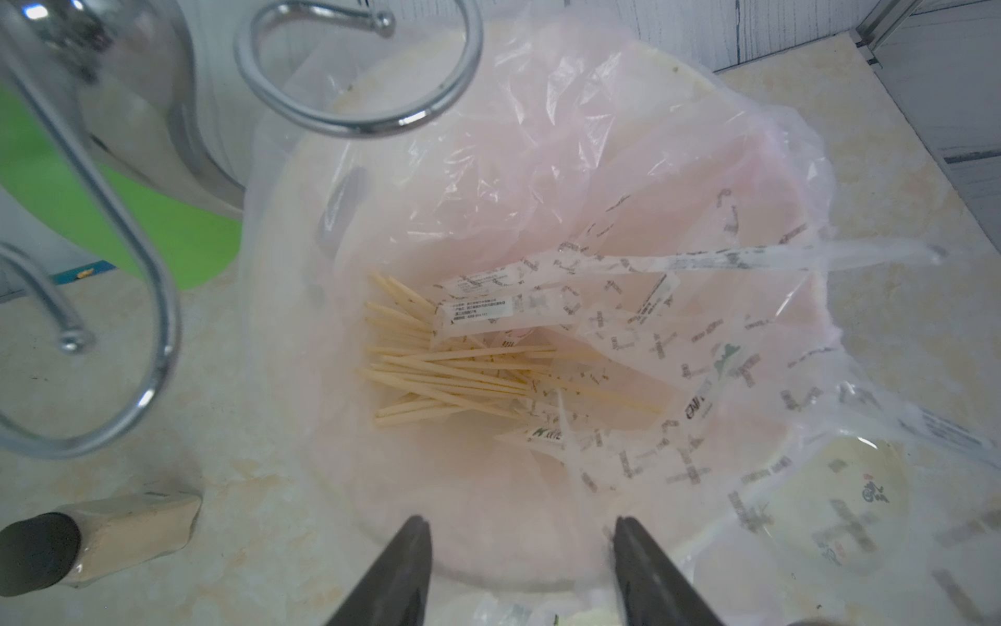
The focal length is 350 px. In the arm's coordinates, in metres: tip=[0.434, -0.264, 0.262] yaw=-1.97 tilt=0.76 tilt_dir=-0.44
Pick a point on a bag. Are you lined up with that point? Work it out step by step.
Bag: at (595, 135)
Spot straight below the gripper: (502, 468)
Offset right in the picture: about 0.041 m
Offset up in the picture: about 0.153 m
Picture right, in the arm's axes = (cos(yaw), sin(yaw)) = (cos(-1.97), sin(-1.97)) = (-0.389, -0.921)
Picture up, in the arm's axes = (-sin(yaw), cos(yaw)) = (0.921, -0.389)
Move = offset right * picture right + offset up * picture up = 0.041 * (-0.389, -0.921) + 0.153 * (0.921, -0.389) = (0.125, -0.097) m
Target = tip + move = (0.434, -0.264) + (0.125, -0.097) = (0.559, -0.361) m
Length of the move = sqrt(0.125^2 + (-0.097)^2) = 0.158 m
Lined up (within 0.02 m)? 0.158 >= 0.02, so no
